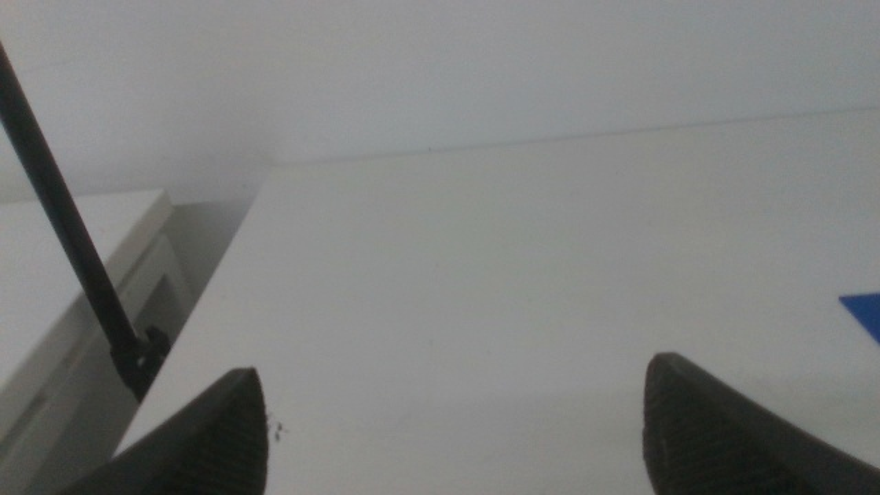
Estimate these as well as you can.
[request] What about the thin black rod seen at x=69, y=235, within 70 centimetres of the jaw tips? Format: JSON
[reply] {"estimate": true}
